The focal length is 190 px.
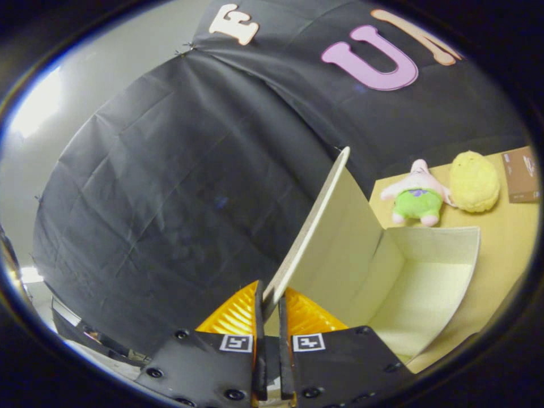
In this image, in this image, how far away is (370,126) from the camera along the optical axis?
0.635 meters

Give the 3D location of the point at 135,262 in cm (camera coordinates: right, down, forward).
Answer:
(-56.6, 26.7, 57.9)

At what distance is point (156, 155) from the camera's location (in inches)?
25.08

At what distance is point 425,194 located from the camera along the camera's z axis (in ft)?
1.129

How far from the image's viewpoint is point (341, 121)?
0.698 meters

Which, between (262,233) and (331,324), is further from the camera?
(262,233)

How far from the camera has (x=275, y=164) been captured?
76.7 centimetres

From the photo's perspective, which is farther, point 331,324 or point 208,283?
point 208,283

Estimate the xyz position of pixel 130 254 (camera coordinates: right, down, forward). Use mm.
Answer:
(-584, 229, 577)

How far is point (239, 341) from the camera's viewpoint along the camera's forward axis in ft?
0.202

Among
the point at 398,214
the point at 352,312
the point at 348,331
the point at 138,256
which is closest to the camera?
the point at 348,331

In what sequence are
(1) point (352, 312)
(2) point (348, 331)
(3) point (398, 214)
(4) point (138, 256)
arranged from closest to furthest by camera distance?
1. (2) point (348, 331)
2. (1) point (352, 312)
3. (3) point (398, 214)
4. (4) point (138, 256)

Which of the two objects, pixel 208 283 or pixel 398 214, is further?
pixel 208 283

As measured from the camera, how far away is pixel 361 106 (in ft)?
1.943

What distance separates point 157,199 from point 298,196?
583 mm

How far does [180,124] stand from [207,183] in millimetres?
338

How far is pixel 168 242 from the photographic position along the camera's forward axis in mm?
630

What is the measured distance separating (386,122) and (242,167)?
633 mm

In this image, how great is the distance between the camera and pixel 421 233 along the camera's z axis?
267mm

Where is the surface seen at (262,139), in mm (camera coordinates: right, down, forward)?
(-43, -324, 772)

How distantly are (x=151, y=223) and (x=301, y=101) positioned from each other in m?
0.869

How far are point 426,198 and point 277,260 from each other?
615 mm

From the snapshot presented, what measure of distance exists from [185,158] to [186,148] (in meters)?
0.049
